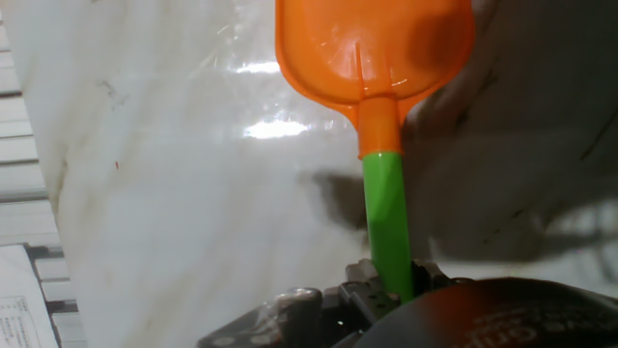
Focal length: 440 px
Which lies at the greater depth: pixel (602, 142) or the shaft located at (388, 222)? pixel (602, 142)
What's the camera's distance to the blade located at (375, 48), in cm? No need to be exact. 19
Is pixel (289, 276) more than 69 cm from where the picture was taken? No
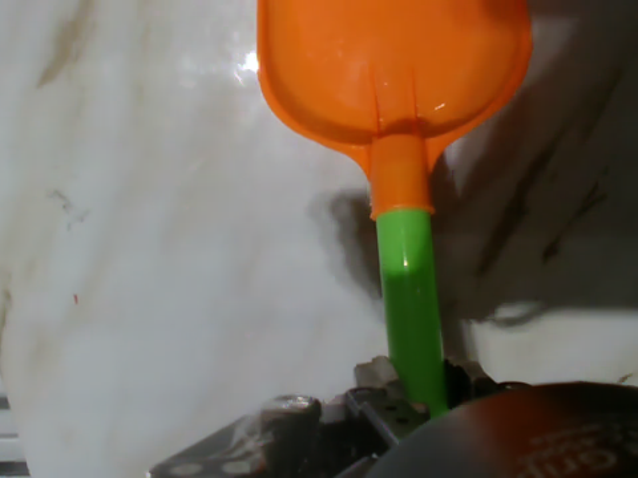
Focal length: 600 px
Which lies at the greater depth: the broad blade located at (394, 67) or pixel (491, 227)? pixel (491, 227)
What's the camera's distance to pixel (552, 377), in cm? No need to be exact. 29
Is pixel (471, 177) more than 10 cm from where the picture was taken? Yes
